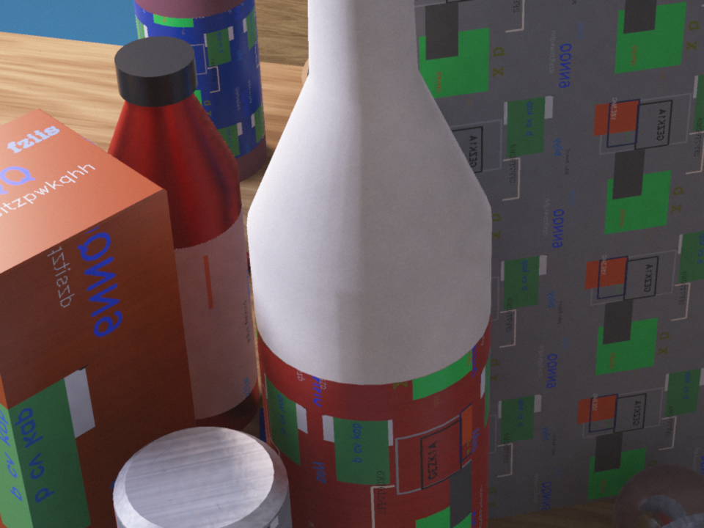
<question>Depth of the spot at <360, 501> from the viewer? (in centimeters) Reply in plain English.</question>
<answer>The spot at <360, 501> sits about 55cm away.</answer>
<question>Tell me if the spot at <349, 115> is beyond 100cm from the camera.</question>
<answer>No.</answer>
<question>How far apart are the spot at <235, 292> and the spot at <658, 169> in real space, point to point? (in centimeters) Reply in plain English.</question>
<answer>Best guess: 19cm.</answer>
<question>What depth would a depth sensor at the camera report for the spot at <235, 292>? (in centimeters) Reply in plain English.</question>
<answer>69cm, roughly.</answer>
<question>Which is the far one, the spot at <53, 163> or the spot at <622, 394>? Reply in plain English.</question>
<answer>That's the spot at <622, 394>.</answer>
